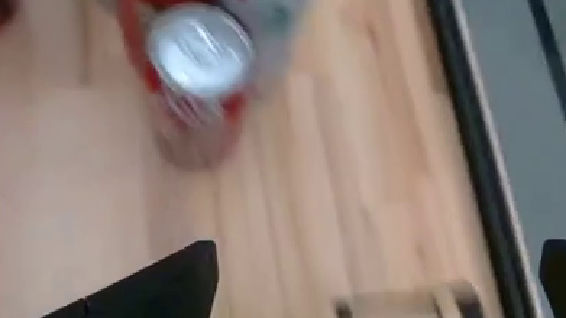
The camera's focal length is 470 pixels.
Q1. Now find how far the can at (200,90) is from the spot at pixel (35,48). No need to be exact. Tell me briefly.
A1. Best guess: 19 cm.

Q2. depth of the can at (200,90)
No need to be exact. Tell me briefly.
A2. Somewhere near 26 cm.

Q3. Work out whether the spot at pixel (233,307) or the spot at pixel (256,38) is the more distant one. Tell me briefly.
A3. The spot at pixel (233,307) is more distant.

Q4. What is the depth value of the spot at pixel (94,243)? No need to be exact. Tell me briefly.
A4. Roughly 34 cm.

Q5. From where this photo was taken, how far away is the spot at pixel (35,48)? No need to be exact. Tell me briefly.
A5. Approximately 38 cm.

